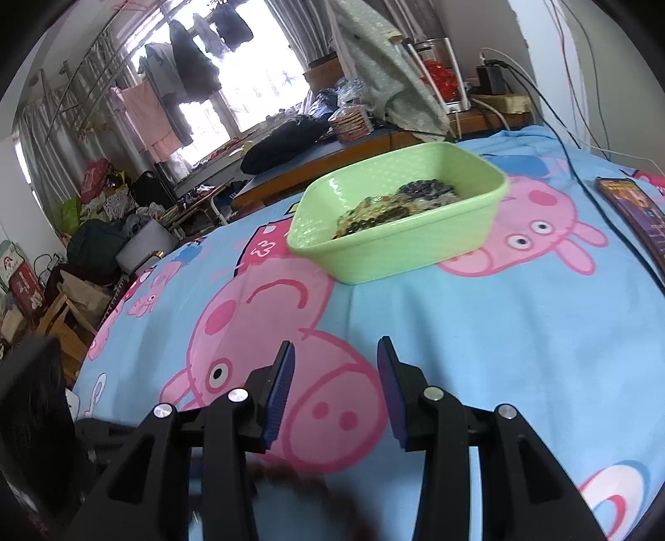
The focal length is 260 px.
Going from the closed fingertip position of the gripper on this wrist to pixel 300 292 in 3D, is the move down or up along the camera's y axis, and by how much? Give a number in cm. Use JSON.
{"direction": "up", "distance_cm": 2.9}

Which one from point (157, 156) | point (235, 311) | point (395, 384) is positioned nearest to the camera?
point (395, 384)

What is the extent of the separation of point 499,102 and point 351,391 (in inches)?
20.60

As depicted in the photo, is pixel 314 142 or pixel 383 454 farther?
pixel 314 142

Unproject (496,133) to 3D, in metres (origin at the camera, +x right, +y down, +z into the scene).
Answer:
(0.302, -0.282, 0.346)

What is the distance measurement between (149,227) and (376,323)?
1963 millimetres

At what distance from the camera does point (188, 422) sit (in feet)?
0.22

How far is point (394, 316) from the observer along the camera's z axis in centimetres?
16.4

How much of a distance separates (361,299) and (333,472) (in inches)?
4.75

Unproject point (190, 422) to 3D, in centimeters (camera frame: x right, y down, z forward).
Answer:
(-4.9, 4.6, 6.7)

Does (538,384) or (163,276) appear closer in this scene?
(538,384)

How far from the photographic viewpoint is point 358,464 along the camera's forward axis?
0.10 meters

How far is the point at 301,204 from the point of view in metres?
0.24

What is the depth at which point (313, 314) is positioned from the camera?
0.20 metres

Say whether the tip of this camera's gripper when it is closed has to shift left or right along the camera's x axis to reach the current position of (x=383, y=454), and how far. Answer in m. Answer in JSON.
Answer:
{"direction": "right", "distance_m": 0.023}

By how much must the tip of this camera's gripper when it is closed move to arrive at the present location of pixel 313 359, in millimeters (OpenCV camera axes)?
(-16, 14, 37)

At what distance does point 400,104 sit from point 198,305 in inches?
18.50

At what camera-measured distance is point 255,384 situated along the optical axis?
86mm

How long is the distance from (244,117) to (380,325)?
2.14m

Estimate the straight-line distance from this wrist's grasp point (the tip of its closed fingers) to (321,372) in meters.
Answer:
0.04

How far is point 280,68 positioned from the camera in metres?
1.37

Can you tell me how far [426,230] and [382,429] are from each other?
119mm

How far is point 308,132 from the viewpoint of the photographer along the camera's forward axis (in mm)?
572

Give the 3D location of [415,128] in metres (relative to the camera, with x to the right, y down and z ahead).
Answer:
(0.144, -0.278, 0.379)

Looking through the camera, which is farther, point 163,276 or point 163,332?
point 163,276

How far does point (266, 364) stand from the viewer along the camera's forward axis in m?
0.18

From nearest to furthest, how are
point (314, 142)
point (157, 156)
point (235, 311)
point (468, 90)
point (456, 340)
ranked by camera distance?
point (456, 340)
point (235, 311)
point (468, 90)
point (314, 142)
point (157, 156)
